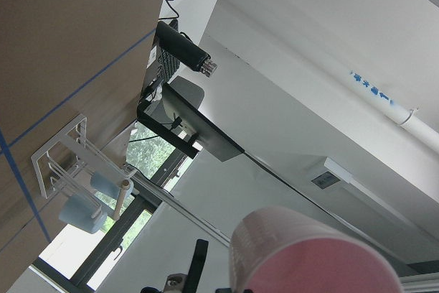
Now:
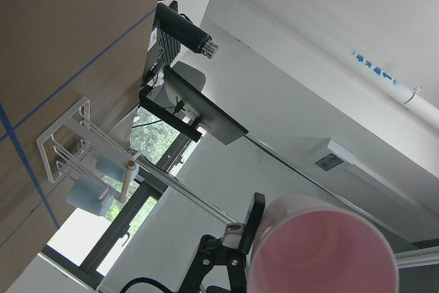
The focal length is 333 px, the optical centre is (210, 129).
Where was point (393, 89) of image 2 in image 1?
[390, 109]
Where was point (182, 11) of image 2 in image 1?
[182, 29]
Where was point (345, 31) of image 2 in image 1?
[343, 51]
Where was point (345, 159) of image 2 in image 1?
[341, 177]
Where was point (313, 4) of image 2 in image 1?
[312, 24]
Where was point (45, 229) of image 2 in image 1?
[36, 244]
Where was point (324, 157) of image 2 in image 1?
[320, 175]
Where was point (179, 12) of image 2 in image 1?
[179, 30]
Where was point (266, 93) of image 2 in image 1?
[264, 110]
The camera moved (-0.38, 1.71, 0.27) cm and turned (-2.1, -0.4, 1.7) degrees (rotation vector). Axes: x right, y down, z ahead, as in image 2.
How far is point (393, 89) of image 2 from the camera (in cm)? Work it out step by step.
Same point in image 1: (390, 109)
Lens distortion: small
Without the rotation = (390, 109) rotated by (2.1, 0.4, -1.7) degrees = (393, 91)
Parallax in y = 91 - 89 = 2 px, too small to triangulate
Estimated depth ~ 236.2 cm
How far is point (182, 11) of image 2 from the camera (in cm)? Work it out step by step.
Same point in image 1: (182, 29)
Lens distortion: small
Without the rotation = (182, 29) rotated by (2.1, 0.4, -1.7) degrees = (181, 16)
Parallax in y = 16 - 11 = 5 px, too small to triangulate
Estimated depth ~ 128.0 cm
